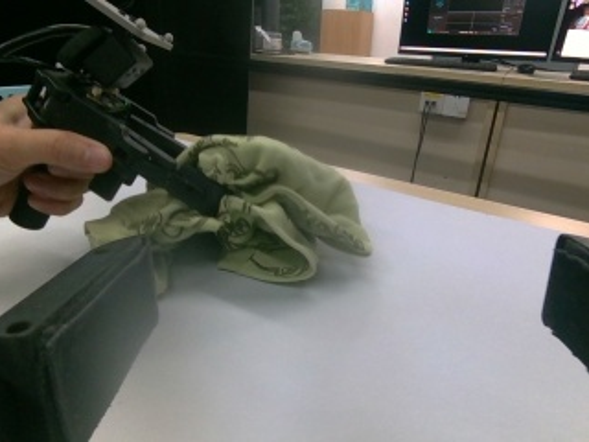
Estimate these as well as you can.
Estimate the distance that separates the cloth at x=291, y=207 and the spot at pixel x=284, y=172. 2.7 centimeters
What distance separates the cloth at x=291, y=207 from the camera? 28.4 centimeters
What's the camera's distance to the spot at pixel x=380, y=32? 401.9 centimeters
